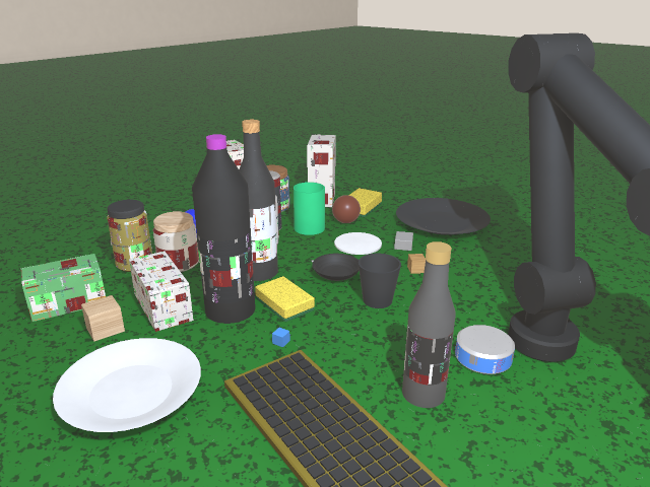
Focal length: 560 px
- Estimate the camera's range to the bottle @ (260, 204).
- about 100.4 cm
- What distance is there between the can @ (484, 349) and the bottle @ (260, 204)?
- about 45.7 cm
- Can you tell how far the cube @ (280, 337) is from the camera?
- about 87.4 cm
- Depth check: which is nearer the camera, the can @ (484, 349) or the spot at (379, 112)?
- the can @ (484, 349)
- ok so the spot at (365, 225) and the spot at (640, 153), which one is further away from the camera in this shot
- the spot at (365, 225)
